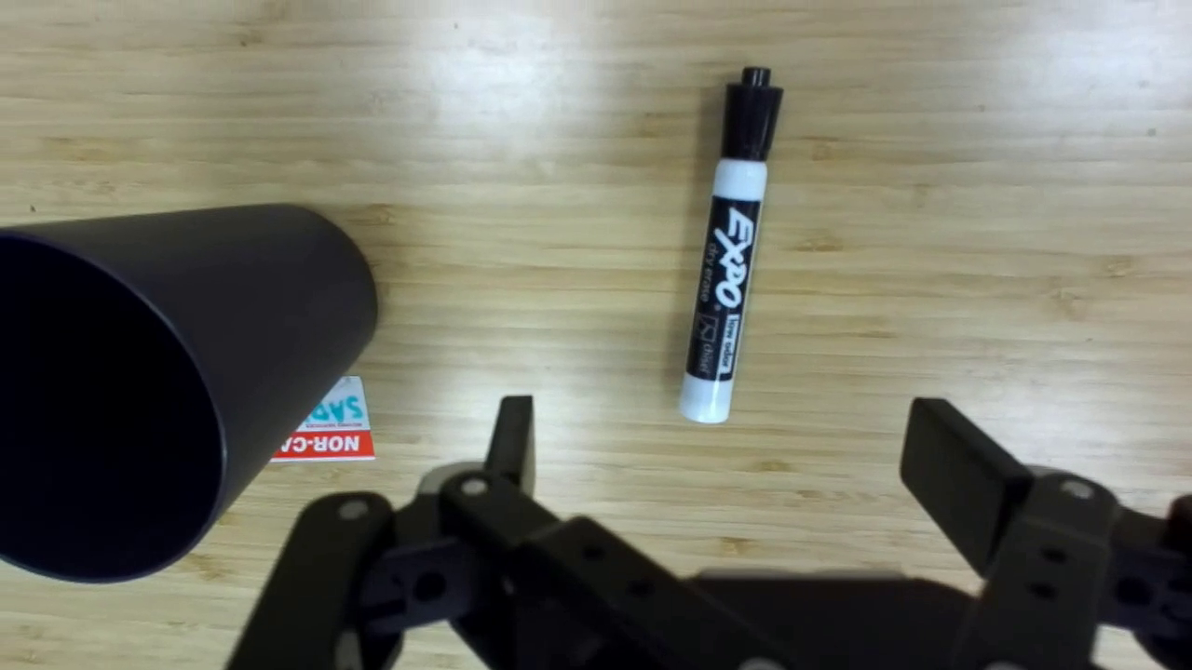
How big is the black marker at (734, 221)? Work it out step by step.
Real size ≈ 12.4 cm
Opposite edges: (703, 423), (758, 67)
Apparent size = √((758 - 703)² + (423 - 67)²) = 360 px
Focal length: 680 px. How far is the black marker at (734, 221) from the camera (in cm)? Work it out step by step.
Depth = focal length × real size / apparent size = 680 × 12.4 / 360 = 23.4 cm
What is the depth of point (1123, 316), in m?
0.247
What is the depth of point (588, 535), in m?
0.095
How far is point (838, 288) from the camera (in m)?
0.252
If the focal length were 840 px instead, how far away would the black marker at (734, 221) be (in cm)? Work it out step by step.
Depth = focal length × real size / apparent size = 840 × 12.4 / 360 = 28.9 cm
